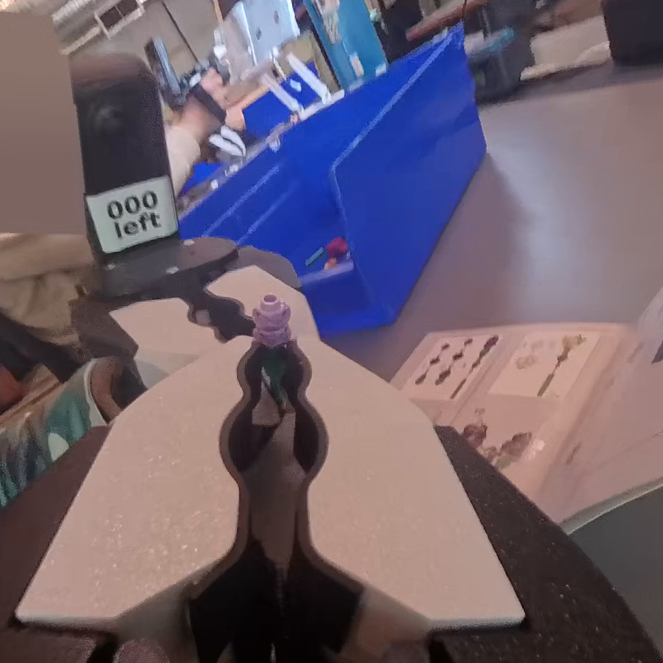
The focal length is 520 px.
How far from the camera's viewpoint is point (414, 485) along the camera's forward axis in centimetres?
8.3

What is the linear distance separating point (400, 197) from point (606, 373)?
0.593ft

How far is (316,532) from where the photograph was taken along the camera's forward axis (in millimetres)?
73

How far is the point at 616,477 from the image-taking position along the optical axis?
11.1 cm

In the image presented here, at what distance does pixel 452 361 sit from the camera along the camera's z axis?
0.26 meters

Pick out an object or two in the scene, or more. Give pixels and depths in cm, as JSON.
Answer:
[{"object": "blossoms", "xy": [271, 320], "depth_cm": 12.8}, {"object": "blue bin", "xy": [391, 186], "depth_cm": 33.1}]

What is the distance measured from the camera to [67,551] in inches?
2.59

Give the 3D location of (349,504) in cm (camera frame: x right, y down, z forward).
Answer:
(0.3, 2.7, 7.8)

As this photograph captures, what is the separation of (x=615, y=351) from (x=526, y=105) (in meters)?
0.42

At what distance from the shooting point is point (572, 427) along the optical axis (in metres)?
0.19

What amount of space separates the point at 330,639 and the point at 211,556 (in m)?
0.02

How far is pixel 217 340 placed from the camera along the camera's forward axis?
0.17 metres

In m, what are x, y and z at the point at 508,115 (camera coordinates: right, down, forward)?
(0.174, -0.212, 0.562)

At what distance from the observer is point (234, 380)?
4.18 inches

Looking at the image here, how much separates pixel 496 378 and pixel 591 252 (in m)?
0.10
